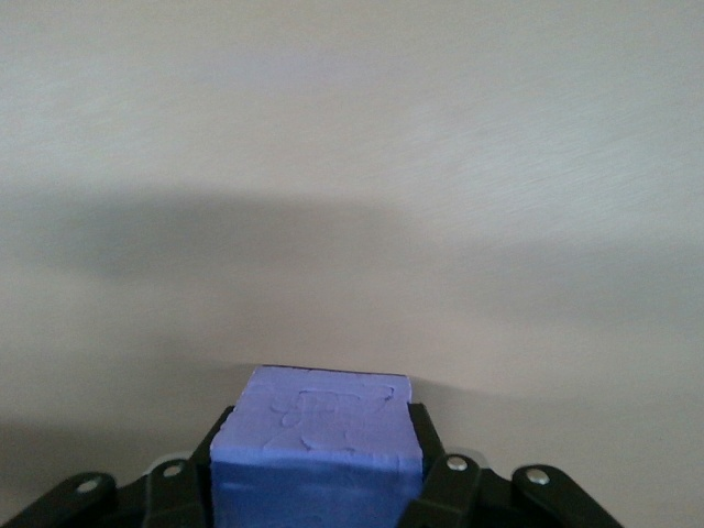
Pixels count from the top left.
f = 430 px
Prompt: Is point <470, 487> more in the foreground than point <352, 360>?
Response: yes

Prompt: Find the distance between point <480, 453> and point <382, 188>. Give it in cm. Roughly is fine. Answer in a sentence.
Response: It's about 12 cm.

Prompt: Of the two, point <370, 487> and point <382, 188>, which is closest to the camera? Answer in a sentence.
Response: Point <370, 487> is the nearer one.

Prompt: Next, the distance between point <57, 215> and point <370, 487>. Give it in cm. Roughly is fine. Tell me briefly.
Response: Best guess: 15 cm.

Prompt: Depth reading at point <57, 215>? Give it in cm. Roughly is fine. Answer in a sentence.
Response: It's 17 cm away.

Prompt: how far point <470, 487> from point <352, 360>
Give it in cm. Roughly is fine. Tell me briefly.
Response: Just about 8 cm.

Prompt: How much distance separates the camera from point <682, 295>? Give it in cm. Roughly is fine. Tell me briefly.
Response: Somewhere near 17 cm.

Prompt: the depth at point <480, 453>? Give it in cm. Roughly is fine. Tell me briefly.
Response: Somewhere near 18 cm.

